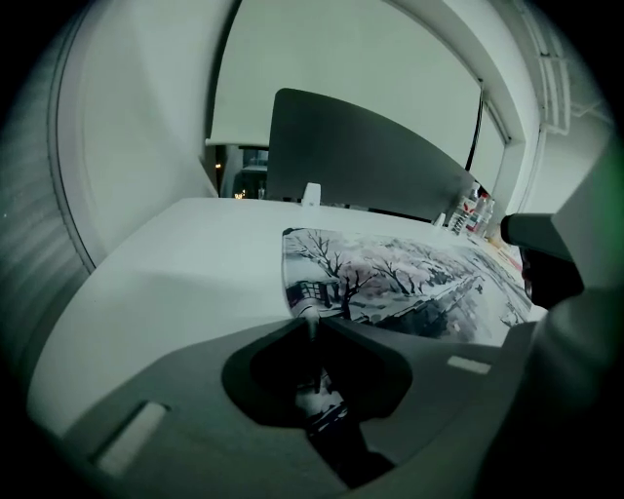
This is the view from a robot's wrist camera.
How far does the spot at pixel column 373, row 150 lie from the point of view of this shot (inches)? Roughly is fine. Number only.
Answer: 12
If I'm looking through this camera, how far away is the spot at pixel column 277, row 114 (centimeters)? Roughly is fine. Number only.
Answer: 23
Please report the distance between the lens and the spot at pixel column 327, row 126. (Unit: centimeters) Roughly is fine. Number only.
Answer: 26
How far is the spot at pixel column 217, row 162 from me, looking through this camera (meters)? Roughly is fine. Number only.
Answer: 0.56
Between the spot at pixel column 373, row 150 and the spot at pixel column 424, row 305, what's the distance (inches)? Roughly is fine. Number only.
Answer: 14
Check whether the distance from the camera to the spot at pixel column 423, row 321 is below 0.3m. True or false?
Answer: True
